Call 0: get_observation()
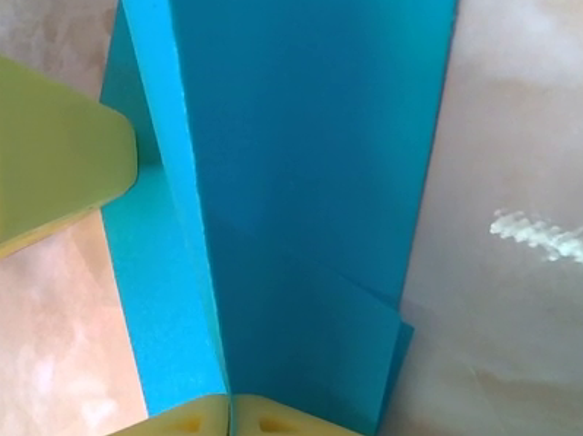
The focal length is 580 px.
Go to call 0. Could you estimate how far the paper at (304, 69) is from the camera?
8.0 cm from the camera.
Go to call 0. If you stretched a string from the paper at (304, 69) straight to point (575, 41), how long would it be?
They're about 3.5 cm apart.
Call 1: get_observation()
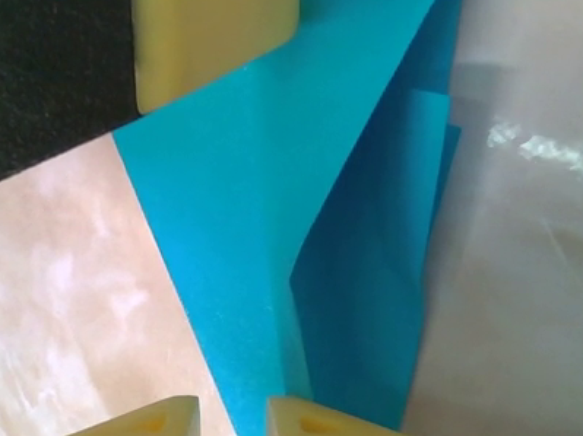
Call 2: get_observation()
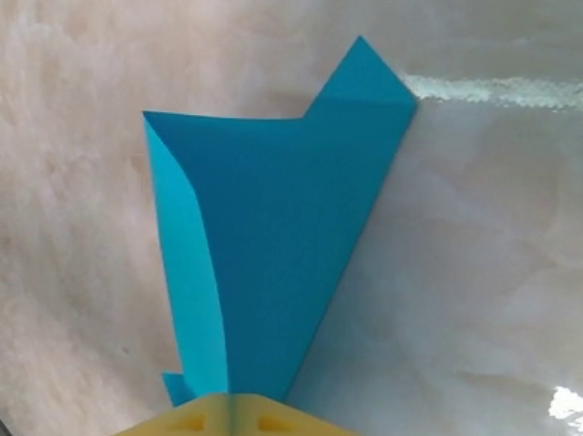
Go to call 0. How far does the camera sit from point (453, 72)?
It's about 8.6 cm away.
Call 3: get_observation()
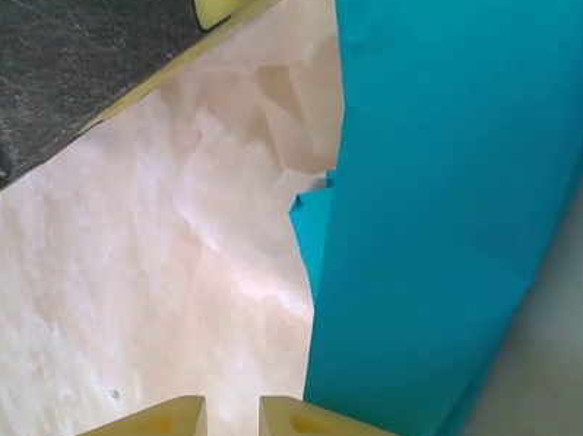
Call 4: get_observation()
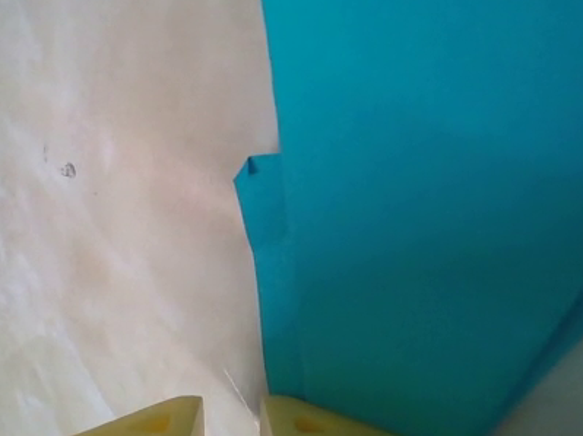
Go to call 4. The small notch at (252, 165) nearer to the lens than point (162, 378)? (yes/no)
Yes
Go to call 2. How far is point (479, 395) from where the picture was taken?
It's about 14.8 cm away.
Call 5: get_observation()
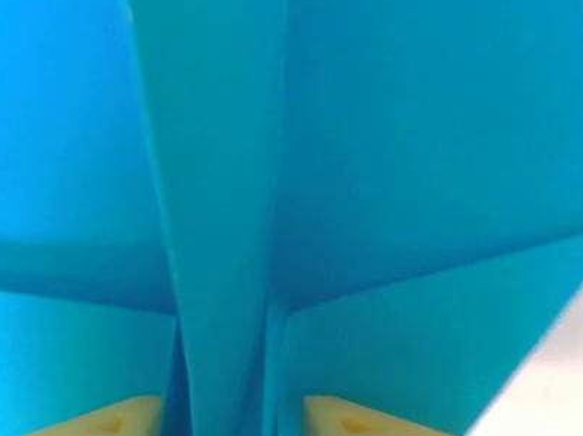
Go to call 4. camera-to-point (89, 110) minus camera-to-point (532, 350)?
Just about 4.4 cm.
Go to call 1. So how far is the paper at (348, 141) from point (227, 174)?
That's roughly 2.6 cm.
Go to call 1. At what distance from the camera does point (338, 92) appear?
Close to 9.4 cm.
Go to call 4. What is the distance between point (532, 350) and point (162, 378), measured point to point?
Approximately 7.2 cm.
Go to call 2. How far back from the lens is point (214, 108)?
Its depth is about 19.8 cm.
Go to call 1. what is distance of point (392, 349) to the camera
It's roughly 9.4 cm from the lens.
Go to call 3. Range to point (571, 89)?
Maybe 7.8 cm.
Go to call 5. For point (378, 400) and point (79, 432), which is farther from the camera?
Point (378, 400) is the farther one.
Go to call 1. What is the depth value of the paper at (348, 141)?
The camera is 9.4 cm from the paper at (348, 141).
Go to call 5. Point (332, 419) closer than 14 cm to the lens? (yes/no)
Yes
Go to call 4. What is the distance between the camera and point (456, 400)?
7.5 cm, roughly.
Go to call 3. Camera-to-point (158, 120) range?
14.7 cm.
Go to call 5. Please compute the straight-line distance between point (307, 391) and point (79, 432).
That's roughly 4.0 cm.
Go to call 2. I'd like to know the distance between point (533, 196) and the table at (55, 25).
Around 23.6 cm.
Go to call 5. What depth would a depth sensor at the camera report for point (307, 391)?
I'd estimate 10.0 cm.
